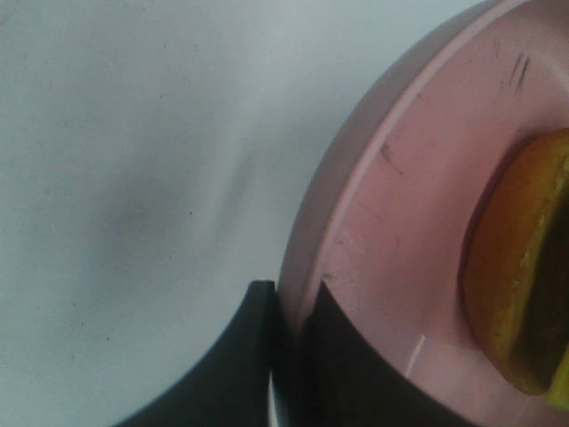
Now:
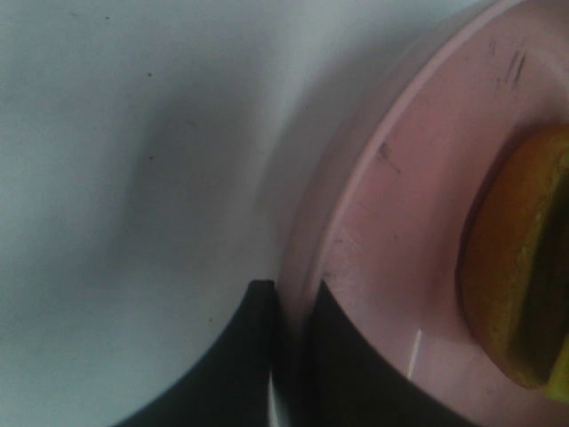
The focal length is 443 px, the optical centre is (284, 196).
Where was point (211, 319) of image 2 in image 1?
[196, 203]
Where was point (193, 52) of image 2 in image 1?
[196, 38]
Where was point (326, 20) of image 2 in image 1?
[276, 34]
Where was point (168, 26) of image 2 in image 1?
[183, 21]
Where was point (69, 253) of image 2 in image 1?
[117, 137]
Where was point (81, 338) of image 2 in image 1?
[117, 191]
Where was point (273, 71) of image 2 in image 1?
[242, 57]
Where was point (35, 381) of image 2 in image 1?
[88, 211]
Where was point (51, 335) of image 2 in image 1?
[101, 185]
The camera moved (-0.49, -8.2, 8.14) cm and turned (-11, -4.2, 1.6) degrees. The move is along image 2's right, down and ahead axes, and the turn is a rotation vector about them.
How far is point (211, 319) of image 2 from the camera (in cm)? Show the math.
Match in image 1: (196, 203)
Lens distortion: small
With the camera's turn undone = (196, 203) rotated by (11, 4.2, -1.6) degrees = (227, 120)
Disparity in y = 120 - 319 = -199 px
Pixels from centre = 120 - 196 = -76 px
Depth = (focal length × move down - pixels from centre × move ahead) / disparity = (443 × (-8.2) - (-76) × 8.14) / (-199) = (-3632.6 - (-618.64)) / (-199) = -3013.96 / (-199) = 15.1 cm
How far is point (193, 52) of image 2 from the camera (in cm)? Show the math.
Match in image 1: (196, 38)
Lens distortion: small
With the camera's turn undone = (196, 38) rotated by (11, 4.2, -1.6) degrees = (217, -61)
Disparity in y = -61 - 52 = -113 px
Pixels from centre = -61 - 196 = -257 px
Depth = (focal length × move down - pixels from centre × move ahead) / disparity = (443 × (-8.2) - (-257) × 8.14) / (-113) = (-3632.6 - (-2091.98)) / (-113) = -1540.62 / (-113) = 13.6 cm
